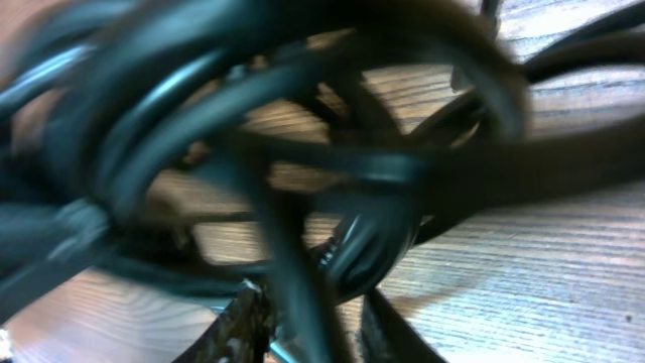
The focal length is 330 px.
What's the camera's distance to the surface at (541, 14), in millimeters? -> Roughly 136 mm from the viewpoint.
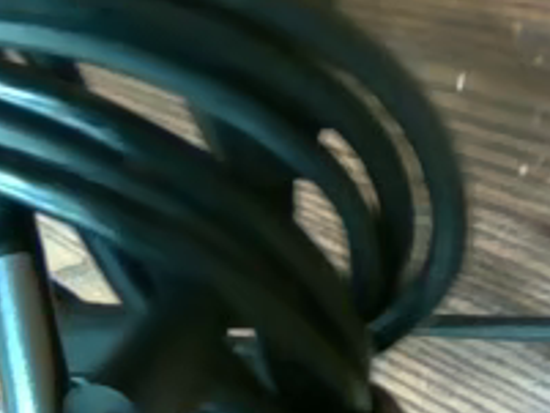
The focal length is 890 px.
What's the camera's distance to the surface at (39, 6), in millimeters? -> Roughly 80 mm from the viewpoint.
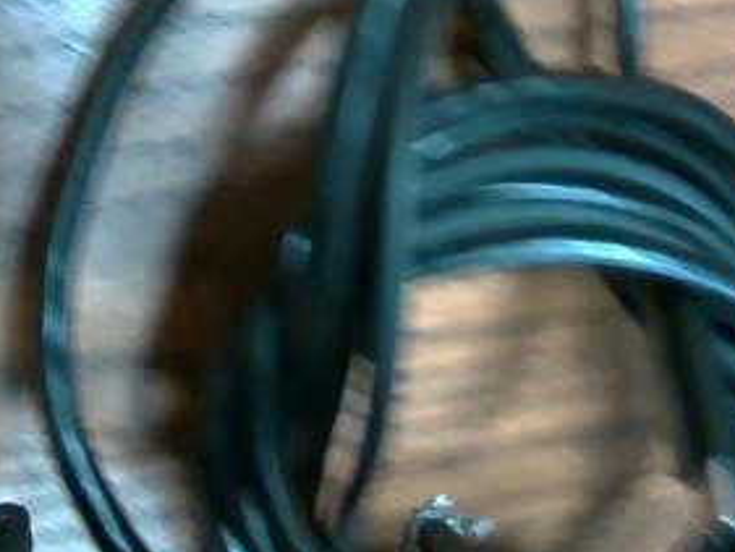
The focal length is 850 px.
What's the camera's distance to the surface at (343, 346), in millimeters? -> Roughly 107 mm from the viewpoint.
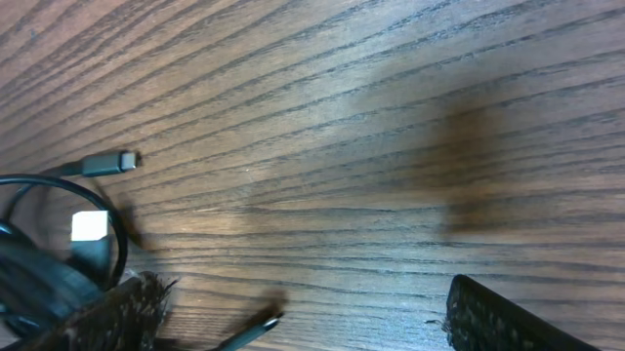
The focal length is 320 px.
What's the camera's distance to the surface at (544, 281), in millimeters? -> Roughly 108 mm from the viewpoint.
